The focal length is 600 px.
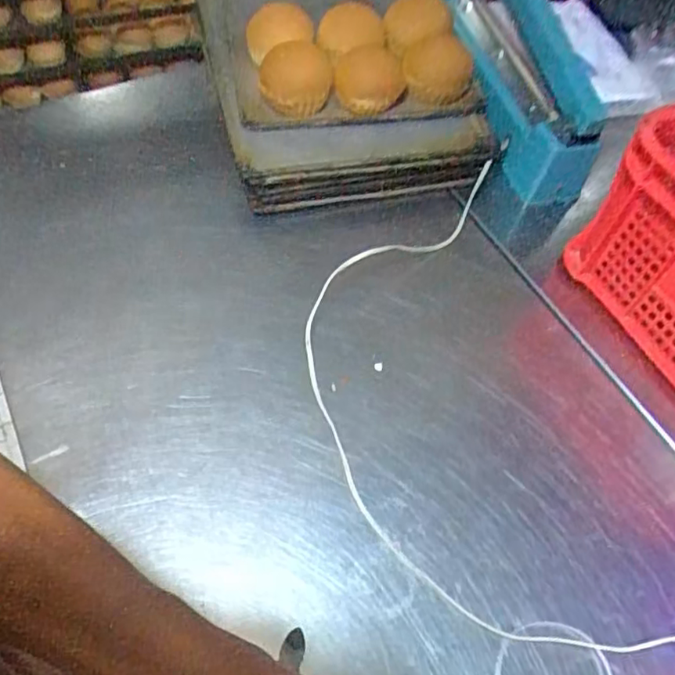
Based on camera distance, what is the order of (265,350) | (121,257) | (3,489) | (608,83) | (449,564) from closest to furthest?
1. (3,489)
2. (449,564)
3. (265,350)
4. (121,257)
5. (608,83)

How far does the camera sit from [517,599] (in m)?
0.54

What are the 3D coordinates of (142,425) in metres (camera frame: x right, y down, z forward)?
(-0.196, 0.089, 0.588)

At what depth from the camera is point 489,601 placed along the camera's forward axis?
0.54m

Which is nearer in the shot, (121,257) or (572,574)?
(572,574)

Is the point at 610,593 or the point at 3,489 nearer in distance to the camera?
the point at 3,489

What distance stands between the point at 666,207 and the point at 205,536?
21.38 inches

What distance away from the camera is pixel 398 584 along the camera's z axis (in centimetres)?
53.6

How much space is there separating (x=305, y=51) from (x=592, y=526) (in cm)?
59.3

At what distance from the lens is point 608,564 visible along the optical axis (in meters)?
0.57

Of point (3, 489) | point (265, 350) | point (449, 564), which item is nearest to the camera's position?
point (3, 489)

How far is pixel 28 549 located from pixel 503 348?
0.54 m

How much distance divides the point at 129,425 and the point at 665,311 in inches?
22.47

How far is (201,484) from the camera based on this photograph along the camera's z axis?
0.56 m

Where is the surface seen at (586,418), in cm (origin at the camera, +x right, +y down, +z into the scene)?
(25.6, 8.5, 65.0)

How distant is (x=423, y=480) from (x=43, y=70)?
4.177ft

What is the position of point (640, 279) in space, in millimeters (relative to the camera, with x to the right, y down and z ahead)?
(321, -60, 685)

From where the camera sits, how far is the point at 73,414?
58.8 cm

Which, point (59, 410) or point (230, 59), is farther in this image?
point (230, 59)

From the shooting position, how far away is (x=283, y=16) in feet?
2.44

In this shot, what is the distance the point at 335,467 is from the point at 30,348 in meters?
0.36

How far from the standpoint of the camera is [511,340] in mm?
695

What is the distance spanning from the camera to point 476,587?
1.786ft
